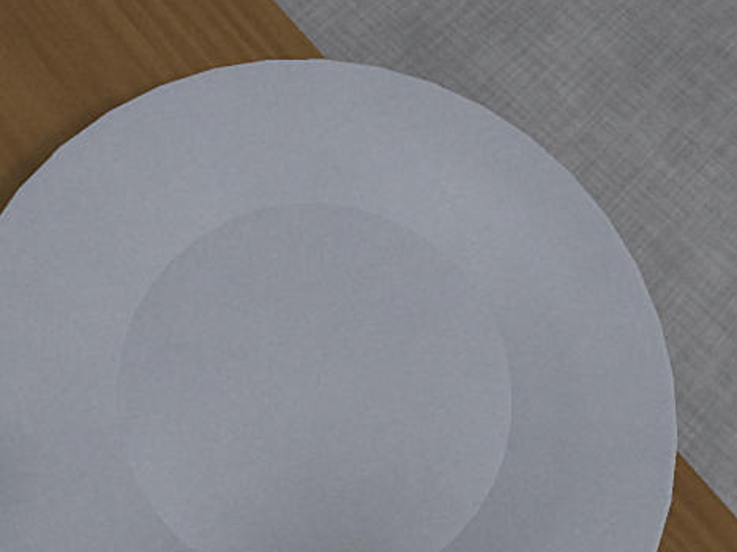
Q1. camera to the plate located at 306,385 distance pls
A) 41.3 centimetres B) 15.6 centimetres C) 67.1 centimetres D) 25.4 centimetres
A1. D) 25.4 centimetres

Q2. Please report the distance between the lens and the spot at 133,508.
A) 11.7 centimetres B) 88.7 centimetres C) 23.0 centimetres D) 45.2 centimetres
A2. C) 23.0 centimetres

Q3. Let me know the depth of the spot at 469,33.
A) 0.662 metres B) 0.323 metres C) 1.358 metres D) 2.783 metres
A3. B) 0.323 metres

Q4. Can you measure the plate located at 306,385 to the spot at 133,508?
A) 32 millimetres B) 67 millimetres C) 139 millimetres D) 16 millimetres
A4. B) 67 millimetres

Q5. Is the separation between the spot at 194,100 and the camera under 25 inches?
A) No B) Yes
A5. B) Yes

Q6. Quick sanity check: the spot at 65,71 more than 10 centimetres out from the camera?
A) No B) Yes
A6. B) Yes

